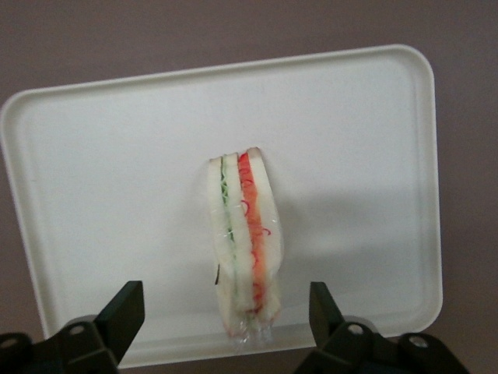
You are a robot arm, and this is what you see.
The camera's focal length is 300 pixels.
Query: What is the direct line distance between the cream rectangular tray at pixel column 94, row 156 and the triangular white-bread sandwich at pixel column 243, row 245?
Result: roughly 16 centimeters
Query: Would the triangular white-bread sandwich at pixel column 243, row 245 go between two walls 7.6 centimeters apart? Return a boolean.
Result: true
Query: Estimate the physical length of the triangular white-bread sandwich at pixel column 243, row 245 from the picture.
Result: roughly 14 centimeters
